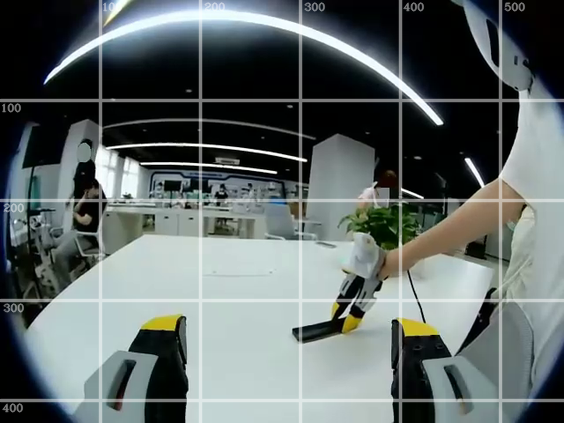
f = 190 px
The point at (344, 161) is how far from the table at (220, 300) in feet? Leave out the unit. 10.2
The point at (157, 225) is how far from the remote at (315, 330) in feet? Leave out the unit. 8.8
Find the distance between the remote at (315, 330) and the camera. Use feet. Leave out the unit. 1.1
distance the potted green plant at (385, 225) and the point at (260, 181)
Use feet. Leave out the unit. 14.5
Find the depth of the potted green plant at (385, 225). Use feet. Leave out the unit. 2.4
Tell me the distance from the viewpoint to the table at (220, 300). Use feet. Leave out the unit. 1.4
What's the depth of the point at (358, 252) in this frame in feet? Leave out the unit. 1.0
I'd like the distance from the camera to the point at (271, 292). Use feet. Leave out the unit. 1.7
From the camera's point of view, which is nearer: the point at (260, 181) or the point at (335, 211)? point at (335, 211)
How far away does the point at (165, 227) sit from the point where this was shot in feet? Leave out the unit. 7.2
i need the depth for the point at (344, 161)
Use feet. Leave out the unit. 9.9
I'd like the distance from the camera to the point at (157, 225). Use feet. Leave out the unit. 7.0
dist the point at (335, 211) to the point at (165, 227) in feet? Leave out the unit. 8.7
